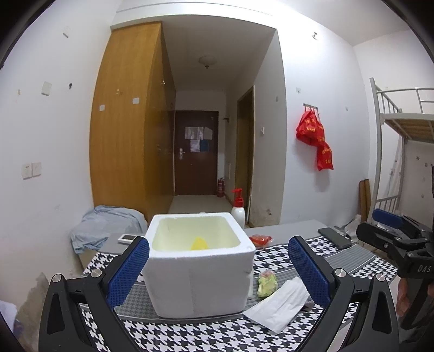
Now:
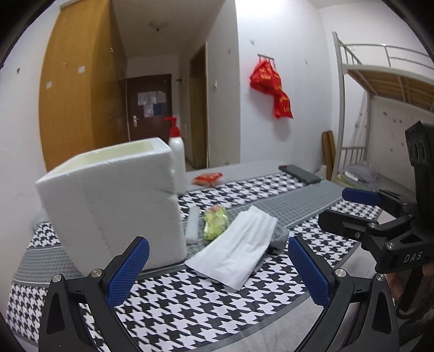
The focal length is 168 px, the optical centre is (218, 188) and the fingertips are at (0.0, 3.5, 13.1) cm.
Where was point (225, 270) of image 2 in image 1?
[272, 320]
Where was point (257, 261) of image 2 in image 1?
[293, 316]
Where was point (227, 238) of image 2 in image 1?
[276, 300]
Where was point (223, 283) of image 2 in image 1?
[269, 328]
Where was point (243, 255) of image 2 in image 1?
[285, 311]
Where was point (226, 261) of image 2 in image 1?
[273, 315]
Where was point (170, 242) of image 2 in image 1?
[236, 301]
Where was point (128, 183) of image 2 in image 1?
[223, 268]
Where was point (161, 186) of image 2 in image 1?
[244, 270]
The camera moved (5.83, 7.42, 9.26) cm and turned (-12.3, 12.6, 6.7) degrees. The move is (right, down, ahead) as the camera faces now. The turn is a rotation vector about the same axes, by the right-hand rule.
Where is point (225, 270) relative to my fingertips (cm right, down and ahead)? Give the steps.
Match in image 1: (272, 320)
Lens distortion: too large to triangulate
Estimated depth ≈ 19.4 cm
Right of the camera ≈ 0.9 cm
Down from the camera ≈ 10.3 cm
Offset = (right, down, depth) - fingertips = (0.9, 10.3, 19.4) - (0.0, 3.5, 13.1) = (0.9, 6.8, 6.3) cm
Would closing now pinch that exact spot? no
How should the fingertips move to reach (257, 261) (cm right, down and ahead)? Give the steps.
Match in image 1: (293, 316)
Lens distortion: too large to triangulate
Estimated depth ≈ 20.3 cm
Right of the camera ≈ 5.2 cm
Down from the camera ≈ 9.7 cm
Offset = (right, down, depth) - fingertips = (5.2, 9.7, 20.3) - (0.0, 3.5, 13.1) = (5.2, 6.2, 7.2) cm
Would closing now pinch that exact spot? no
